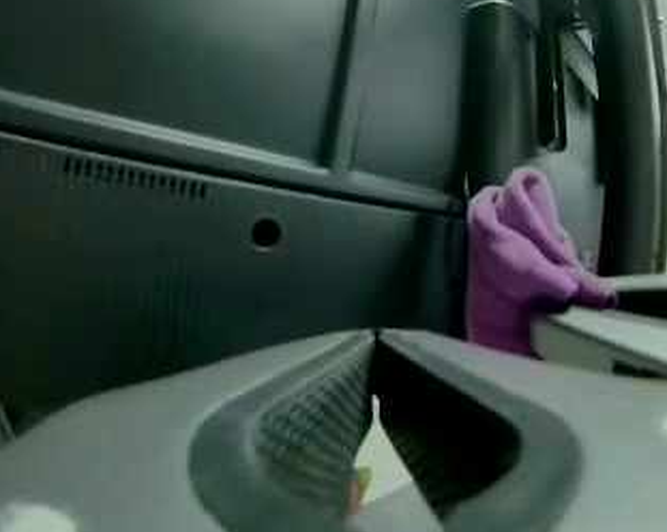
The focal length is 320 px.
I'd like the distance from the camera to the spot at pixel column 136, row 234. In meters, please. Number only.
0.138
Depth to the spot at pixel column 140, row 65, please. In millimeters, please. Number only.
122
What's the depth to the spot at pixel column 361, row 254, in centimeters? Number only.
20.1
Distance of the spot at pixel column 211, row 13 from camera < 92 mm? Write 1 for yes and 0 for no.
0
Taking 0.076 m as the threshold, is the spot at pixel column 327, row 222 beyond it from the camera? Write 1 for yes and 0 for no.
1
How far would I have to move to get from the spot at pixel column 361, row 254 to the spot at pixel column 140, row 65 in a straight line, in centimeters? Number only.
15.9
